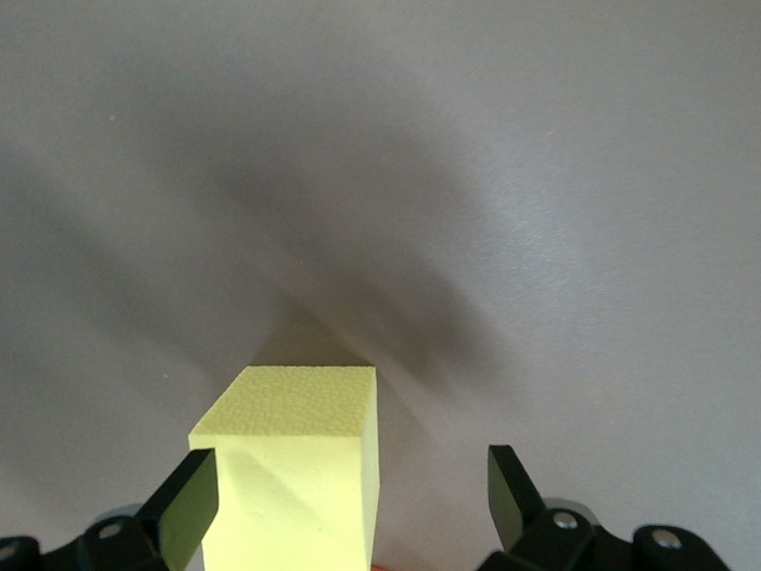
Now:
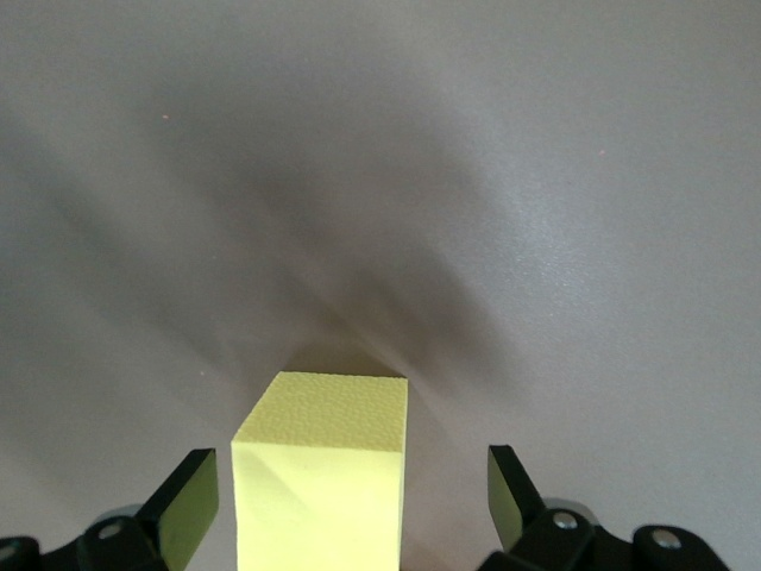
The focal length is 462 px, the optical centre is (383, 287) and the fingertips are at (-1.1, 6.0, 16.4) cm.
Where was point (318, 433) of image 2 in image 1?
[278, 422]
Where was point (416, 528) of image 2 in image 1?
[391, 523]
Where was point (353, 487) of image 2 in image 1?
[313, 475]
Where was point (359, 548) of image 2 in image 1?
[321, 540]
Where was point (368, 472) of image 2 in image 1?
[326, 459]
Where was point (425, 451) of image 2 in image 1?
[401, 445]
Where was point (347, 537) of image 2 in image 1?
[309, 528]
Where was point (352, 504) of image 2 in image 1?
[312, 494]
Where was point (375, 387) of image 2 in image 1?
[341, 376]
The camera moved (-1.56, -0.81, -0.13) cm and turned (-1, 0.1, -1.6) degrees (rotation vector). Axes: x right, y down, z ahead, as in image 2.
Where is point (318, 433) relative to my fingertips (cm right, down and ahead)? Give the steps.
Same point in image 1: (278, 422)
Lens distortion: small
Without the rotation = (278, 422) rotated by (1, -0.1, 1.6) degrees = (274, 410)
Shift in x = 274 − 318 = -44 px
Pixels from centre = 274 − 383 = -109 px
Depth = (focal length × move right − pixels from centre × move ahead) / shift = (462 × (-1.56) − (-109) × (-0.13)) / (-44) = (-720.72 − 14.17) / (-44) = -734.89 / (-44) = 16.7 cm
Right of the camera = (x − centre x) × depth / focal length = (318 − 383) × 16.7 / 462 = -2.3 cm
Down from the camera = (y − centre y) × depth / focal length = (433 − 287) × 16.7 / 462 = 5.3 cm
From the fingertips = (right, down, depth) − fingertips = (-2.3, 5.3, 16.7) − (-1.1, 6.0, 16.4) = (-1.2, -0.7, 0.3) cm
If I closed now, would that point be between the fingertips? yes
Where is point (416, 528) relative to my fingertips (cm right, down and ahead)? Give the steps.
Same point in image 1: (391, 523)
Lens distortion: small
Without the rotation = (391, 523) rotated by (1, -0.1, 1.6) degrees = (384, 513)
Shift in x = 384 − 416 = -32 px
Pixels from centre = 384 − 383 = 1 px
Depth = (focal length × move right − pixels from centre × move ahead) / shift = (462 × (-1.56) − 1 × (-0.13)) / (-32) = (-720.72 − (-0.13)) / (-32) = -720.59 / (-32) = 22.5 cm
Right of the camera ≈ 1.6 cm
Down from the camera ≈ 11.9 cm
From the fingertips = (right, down, depth) − fingertips = (1.6, 11.9, 22.5) − (-1.1, 6.0, 16.4) = (2.7, 5.9, 6.1) cm
If I closed now, would that point be between the fingertips? no
